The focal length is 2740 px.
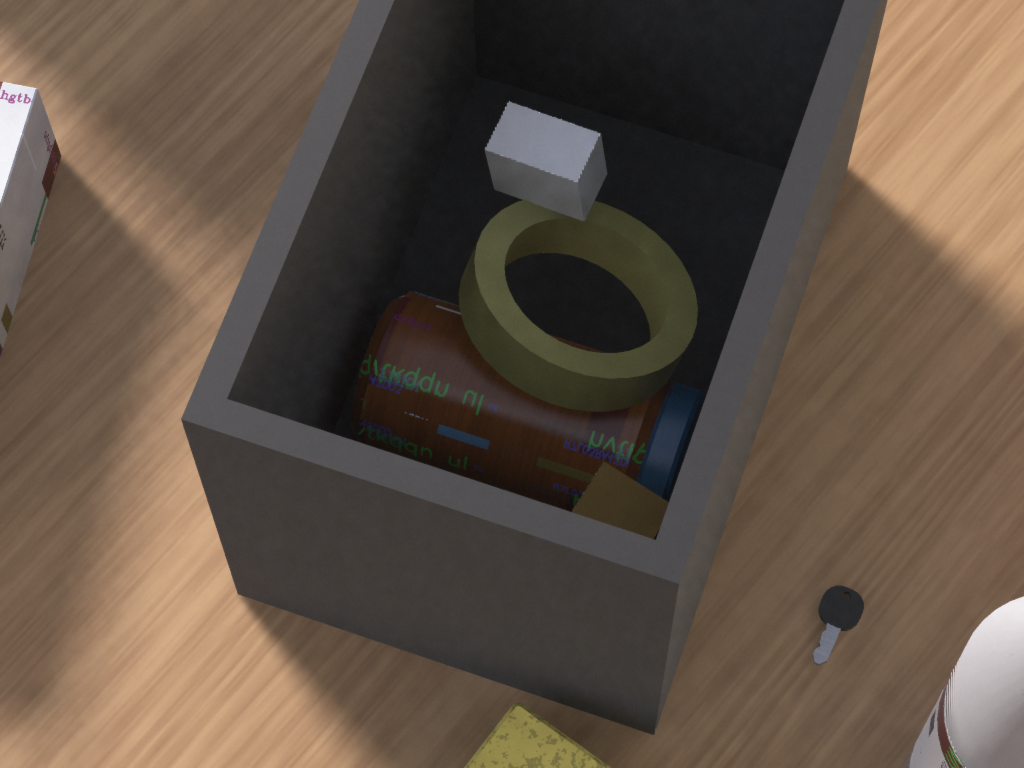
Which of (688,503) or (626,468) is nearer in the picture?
(688,503)

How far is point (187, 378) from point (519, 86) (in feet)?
0.716

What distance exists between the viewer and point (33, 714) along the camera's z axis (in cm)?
123.0

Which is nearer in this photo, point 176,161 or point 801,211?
point 801,211

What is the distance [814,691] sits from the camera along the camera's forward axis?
123.2 centimetres

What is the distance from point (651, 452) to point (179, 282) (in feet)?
0.849

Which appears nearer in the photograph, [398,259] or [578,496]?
[578,496]

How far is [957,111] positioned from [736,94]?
132mm

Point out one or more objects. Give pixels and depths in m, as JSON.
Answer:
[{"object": "jar", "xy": [500, 423], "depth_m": 1.204}, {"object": "key", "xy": [836, 618], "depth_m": 1.241}]

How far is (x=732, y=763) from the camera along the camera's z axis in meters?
1.220

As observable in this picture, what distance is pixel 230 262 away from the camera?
1.313 m

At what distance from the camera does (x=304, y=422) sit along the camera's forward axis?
1.206 metres

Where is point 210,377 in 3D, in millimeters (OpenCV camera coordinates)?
(-116, -2, 1053)

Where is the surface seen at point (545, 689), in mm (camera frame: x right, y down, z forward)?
(15, 136, 1218)

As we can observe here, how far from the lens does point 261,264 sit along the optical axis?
1.071 meters

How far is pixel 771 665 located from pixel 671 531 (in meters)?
0.227

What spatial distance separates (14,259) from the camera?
128.6 centimetres

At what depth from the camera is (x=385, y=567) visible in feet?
3.713
